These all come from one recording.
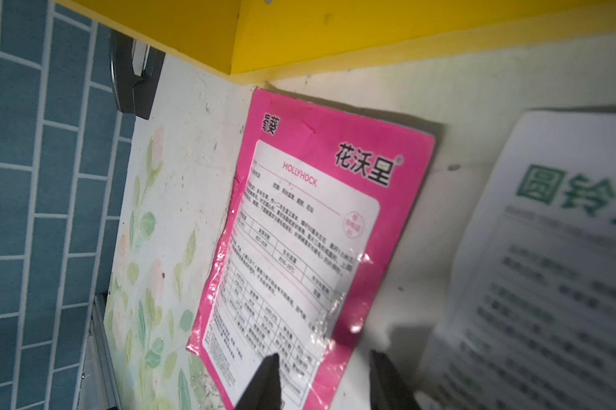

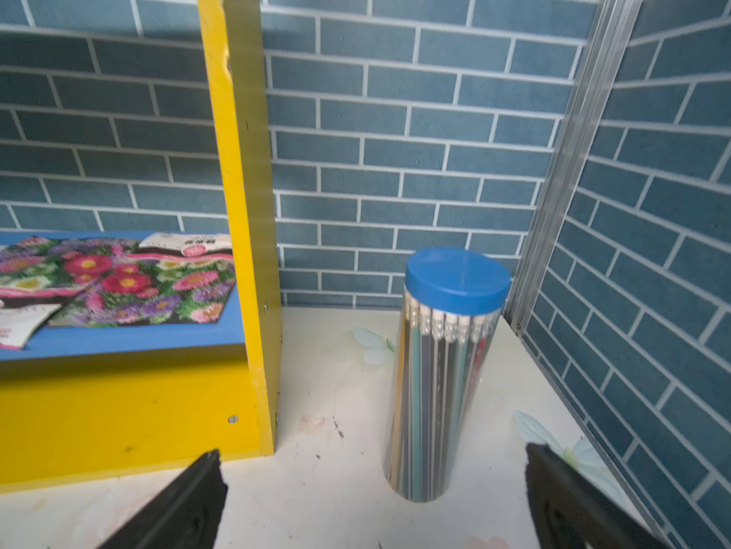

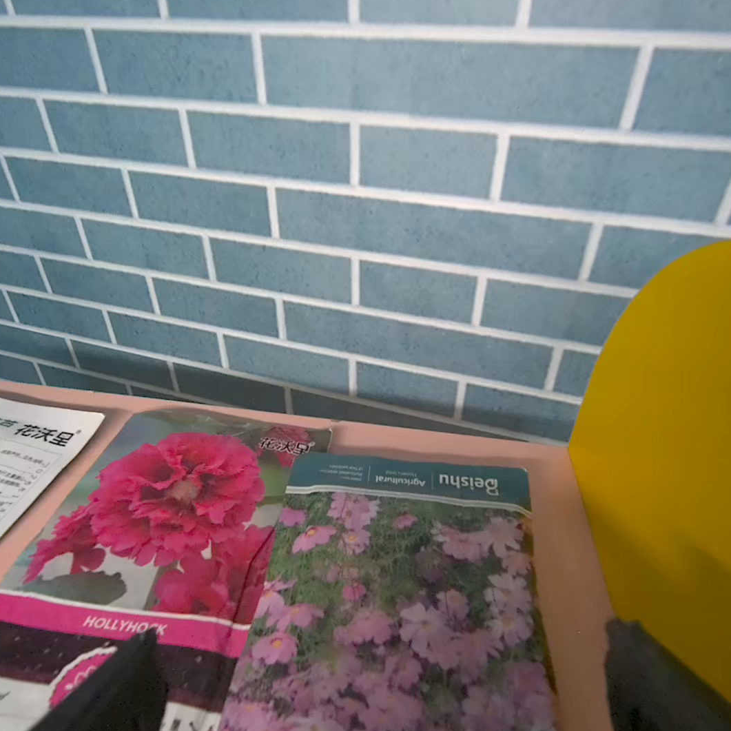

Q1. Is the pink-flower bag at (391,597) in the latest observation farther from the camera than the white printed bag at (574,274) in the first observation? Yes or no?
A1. yes

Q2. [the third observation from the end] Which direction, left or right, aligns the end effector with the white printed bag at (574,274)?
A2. right

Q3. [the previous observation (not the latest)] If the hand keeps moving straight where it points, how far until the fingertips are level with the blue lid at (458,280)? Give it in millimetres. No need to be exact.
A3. 112

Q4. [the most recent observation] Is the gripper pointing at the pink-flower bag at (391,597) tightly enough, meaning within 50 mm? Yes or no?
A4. no

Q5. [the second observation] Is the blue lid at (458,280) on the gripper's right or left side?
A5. right

